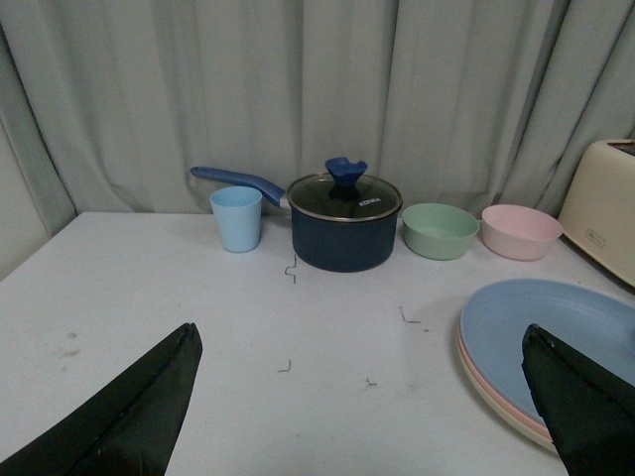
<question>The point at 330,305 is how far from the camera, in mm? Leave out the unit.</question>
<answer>515</answer>
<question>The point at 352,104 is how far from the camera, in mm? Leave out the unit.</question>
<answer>585</answer>
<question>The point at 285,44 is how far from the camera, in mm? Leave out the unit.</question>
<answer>545</answer>
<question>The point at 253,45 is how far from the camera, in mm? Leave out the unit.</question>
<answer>542</answer>
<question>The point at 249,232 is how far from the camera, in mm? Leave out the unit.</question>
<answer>608</answer>
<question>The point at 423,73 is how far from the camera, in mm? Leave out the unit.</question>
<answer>562</answer>
